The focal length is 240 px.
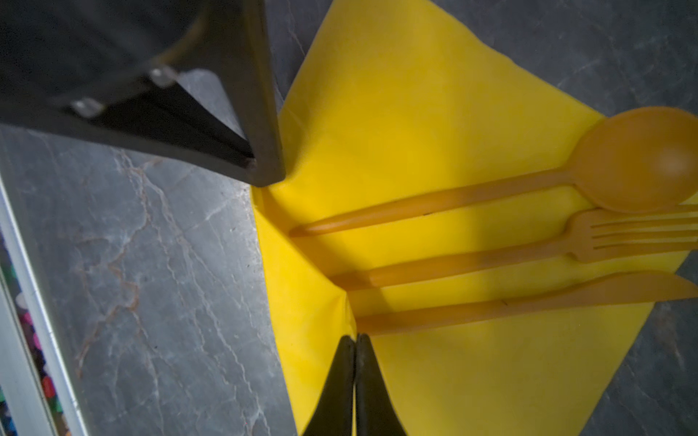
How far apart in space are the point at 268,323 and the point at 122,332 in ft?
0.26

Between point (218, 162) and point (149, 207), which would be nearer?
point (218, 162)

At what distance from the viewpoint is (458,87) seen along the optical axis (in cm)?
11.4

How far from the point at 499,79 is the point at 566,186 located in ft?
0.18

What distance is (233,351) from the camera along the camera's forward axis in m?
0.13

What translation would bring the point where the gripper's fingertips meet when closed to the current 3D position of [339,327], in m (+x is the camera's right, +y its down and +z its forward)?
(-0.006, 0.002, 0.022)

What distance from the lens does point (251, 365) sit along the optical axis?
0.414ft

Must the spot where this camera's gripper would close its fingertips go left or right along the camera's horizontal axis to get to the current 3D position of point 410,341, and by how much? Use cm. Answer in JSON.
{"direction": "right", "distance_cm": 3.0}

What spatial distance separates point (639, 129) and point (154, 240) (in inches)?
9.14

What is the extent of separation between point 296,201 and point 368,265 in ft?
0.15

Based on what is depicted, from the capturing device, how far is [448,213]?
11.6cm

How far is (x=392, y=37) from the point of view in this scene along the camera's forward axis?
0.11 metres

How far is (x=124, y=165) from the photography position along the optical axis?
12.4 cm

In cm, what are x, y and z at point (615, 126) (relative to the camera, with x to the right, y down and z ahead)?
(11.6, -3.5, 10.8)

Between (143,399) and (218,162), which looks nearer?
(218,162)

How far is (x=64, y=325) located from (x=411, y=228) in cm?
18.7

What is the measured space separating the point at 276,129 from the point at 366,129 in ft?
0.15

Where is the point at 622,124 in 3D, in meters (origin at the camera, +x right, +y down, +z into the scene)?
(0.118, -0.035, 0.107)

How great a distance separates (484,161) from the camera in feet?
0.38

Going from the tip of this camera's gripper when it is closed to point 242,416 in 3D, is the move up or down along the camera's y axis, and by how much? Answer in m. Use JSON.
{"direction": "down", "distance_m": 0.050}

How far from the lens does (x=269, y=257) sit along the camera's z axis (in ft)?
0.39

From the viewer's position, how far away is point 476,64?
114 mm

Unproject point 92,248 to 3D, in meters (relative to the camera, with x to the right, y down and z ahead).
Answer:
(-0.135, 0.019, 0.126)

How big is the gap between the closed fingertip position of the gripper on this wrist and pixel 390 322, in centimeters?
3.1

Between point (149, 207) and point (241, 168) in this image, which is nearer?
point (241, 168)
